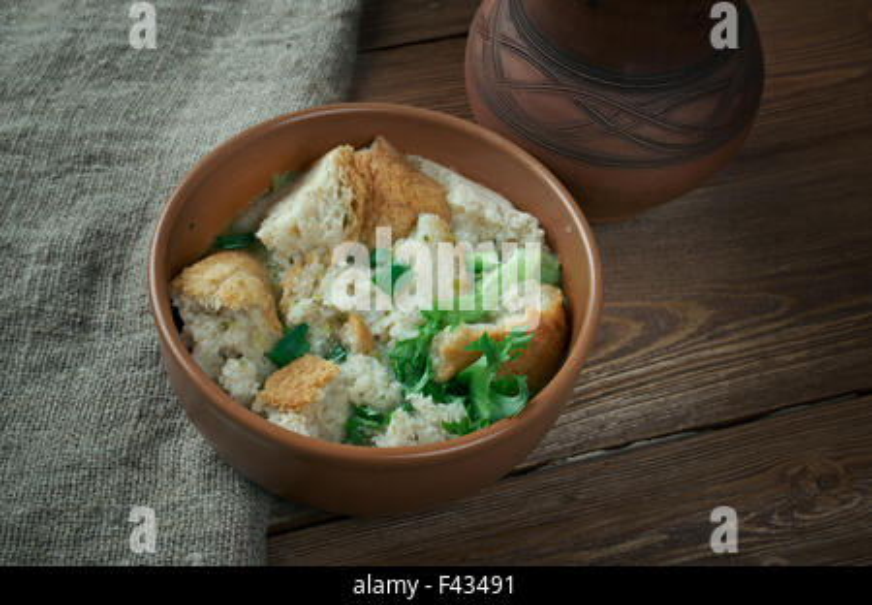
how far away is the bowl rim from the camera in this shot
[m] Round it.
~0.46 meters
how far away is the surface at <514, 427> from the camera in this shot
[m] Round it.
~0.47 meters
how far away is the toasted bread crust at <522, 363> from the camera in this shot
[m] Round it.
~0.49 meters
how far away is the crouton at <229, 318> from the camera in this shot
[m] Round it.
~0.49 meters
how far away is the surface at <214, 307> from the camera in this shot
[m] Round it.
~0.49 meters
